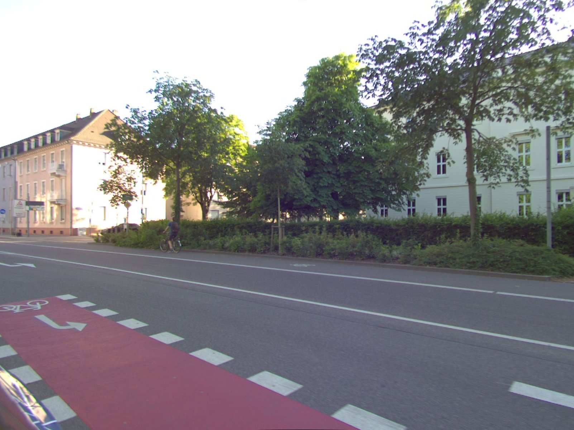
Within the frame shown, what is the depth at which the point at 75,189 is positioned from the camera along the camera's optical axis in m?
44.3

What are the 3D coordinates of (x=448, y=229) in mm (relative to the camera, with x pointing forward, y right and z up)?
(16830, 7789, -698)

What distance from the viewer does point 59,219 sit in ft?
151

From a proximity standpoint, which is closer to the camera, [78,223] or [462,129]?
[462,129]

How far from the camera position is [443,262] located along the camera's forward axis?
1143 centimetres

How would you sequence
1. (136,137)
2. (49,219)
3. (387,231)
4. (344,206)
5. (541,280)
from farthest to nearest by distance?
(49,219)
(344,206)
(136,137)
(387,231)
(541,280)

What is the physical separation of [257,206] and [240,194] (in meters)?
8.22

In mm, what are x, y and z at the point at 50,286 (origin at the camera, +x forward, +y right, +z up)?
(8823, -5625, -1644)

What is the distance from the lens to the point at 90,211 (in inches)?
1795

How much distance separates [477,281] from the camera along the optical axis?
9093 millimetres

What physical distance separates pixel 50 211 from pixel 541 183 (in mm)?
54663

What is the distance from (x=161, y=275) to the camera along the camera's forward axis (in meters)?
10.4

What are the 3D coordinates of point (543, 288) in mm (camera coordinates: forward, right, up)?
(7980, 5934, -1662)

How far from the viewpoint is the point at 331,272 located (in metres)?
11.0

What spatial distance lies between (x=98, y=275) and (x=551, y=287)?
464 inches

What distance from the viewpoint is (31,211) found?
4288 cm

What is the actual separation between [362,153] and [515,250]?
15.2 metres

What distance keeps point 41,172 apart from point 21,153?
11349 millimetres

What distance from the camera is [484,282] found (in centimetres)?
880

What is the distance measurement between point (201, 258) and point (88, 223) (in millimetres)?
32757

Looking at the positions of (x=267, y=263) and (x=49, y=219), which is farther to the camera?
(x=49, y=219)

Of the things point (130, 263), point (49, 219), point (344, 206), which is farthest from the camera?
point (49, 219)
